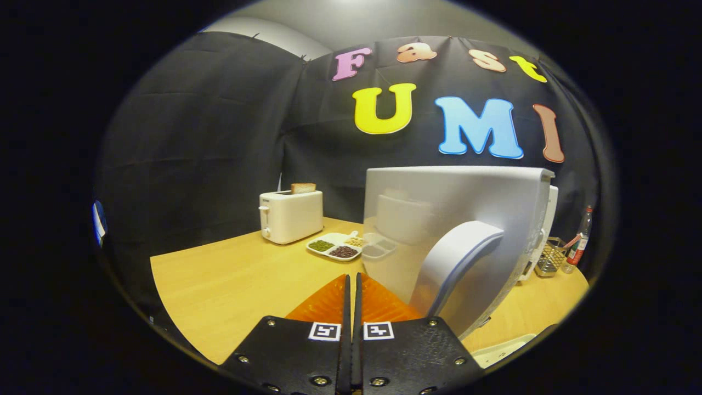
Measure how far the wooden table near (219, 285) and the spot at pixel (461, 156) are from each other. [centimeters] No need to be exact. 82 cm
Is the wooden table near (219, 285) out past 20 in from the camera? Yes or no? no
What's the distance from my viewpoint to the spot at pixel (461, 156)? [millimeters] 546 mm
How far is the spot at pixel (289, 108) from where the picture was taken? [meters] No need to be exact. 0.88 m
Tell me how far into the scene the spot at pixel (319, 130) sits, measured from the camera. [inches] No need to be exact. 32 in
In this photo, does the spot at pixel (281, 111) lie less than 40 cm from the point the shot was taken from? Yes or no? no
